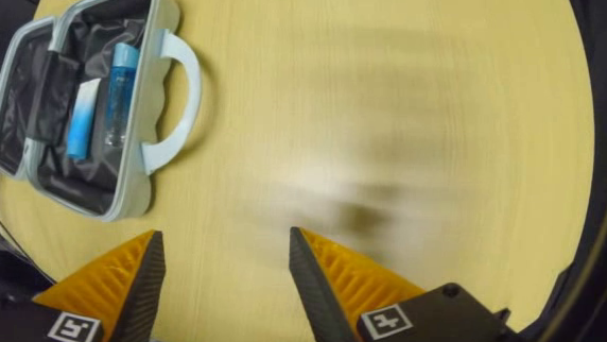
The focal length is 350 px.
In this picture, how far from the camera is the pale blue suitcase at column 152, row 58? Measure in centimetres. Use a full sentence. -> The z-distance from the camera to the pale blue suitcase at column 152, row 58 is 31.7 centimetres.
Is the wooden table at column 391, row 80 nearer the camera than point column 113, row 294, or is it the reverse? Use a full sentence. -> Depth-wise, of the wooden table at column 391, row 80 and point column 113, row 294, the nearer is point column 113, row 294.
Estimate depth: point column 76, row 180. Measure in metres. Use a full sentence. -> Along the camera's viewing axis, point column 76, row 180 is 0.395 metres out.
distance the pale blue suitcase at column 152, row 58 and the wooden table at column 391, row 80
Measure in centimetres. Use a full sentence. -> A string stretched from the pale blue suitcase at column 152, row 58 to the wooden table at column 391, row 80 would measure 25.2 centimetres.
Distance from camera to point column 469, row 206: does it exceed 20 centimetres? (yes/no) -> Yes.
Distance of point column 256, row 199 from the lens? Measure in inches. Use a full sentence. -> The camera sees point column 256, row 199 at a depth of 13.8 inches.
